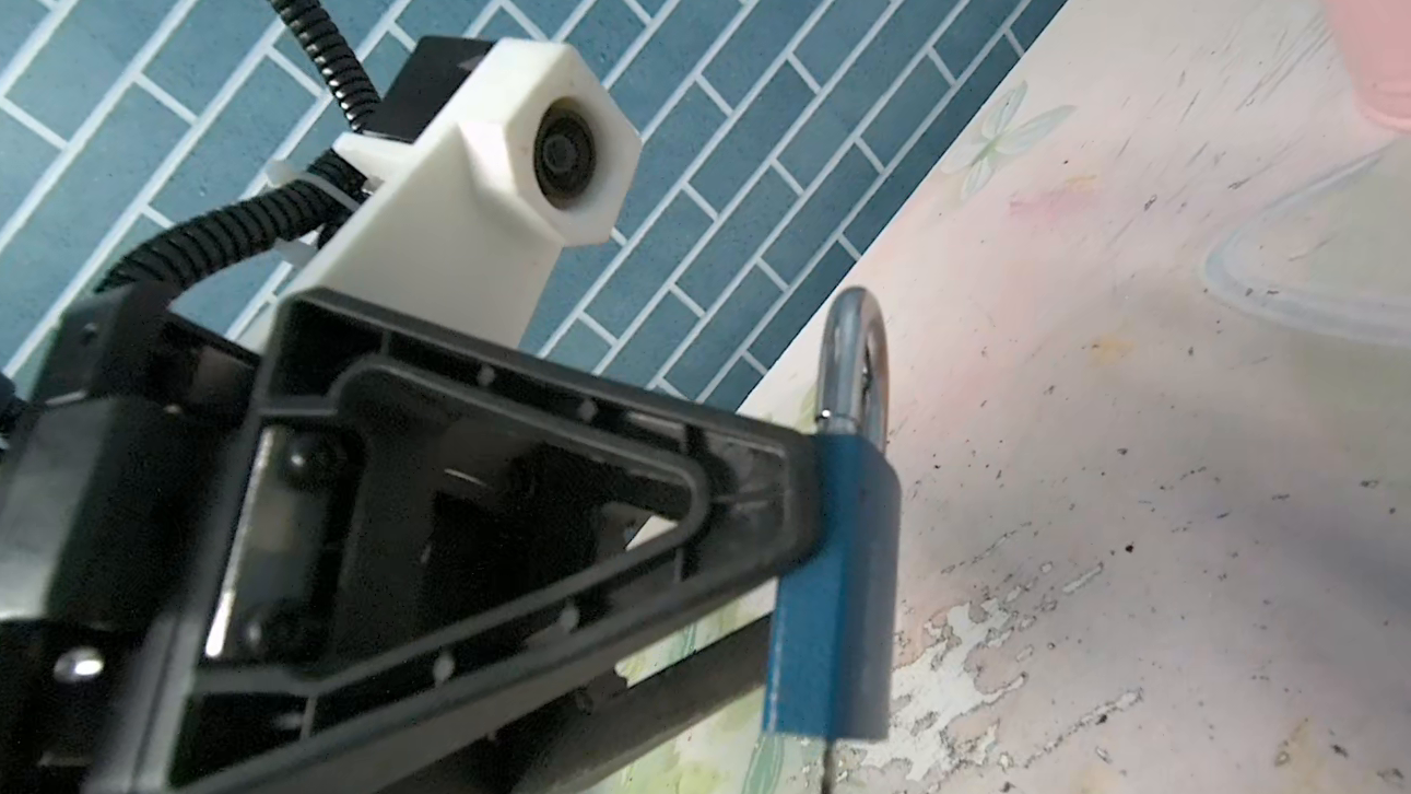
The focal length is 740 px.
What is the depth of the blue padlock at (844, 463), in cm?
9.4
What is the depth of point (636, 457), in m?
0.098
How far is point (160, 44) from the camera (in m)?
0.459
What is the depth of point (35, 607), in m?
0.084
